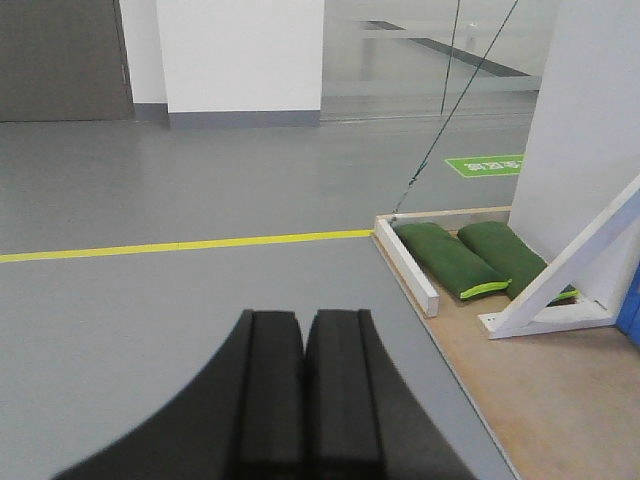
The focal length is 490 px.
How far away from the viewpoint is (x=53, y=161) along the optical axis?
2.614 m

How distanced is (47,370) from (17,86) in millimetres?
2414

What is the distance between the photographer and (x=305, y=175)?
246.7 cm

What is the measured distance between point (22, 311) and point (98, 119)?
2.011 meters

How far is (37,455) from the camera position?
1.081 meters

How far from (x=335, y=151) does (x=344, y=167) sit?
244 millimetres

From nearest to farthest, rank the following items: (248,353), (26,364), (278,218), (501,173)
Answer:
(248,353) → (26,364) → (278,218) → (501,173)

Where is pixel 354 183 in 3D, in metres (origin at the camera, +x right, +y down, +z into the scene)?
(0.233, -0.171, 2.396)

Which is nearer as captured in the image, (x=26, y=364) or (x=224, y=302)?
(x=26, y=364)

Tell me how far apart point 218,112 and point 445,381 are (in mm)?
2292

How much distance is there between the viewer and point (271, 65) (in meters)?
3.003

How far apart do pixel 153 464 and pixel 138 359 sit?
1.373 m

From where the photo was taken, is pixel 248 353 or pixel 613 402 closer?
pixel 248 353

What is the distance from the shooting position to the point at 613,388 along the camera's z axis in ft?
4.068

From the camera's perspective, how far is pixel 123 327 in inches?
57.27

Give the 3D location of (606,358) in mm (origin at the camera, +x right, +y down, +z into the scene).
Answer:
(808, 377, 1335)

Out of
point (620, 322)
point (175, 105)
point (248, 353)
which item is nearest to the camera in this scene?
point (248, 353)

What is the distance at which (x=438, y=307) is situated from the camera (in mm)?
1523

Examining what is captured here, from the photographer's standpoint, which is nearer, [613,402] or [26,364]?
[613,402]

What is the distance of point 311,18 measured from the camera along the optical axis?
9.546 feet

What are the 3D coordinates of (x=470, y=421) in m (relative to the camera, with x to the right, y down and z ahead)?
(0.387, 0.479, 1.172)

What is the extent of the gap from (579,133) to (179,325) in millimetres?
1347

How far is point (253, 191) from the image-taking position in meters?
2.303
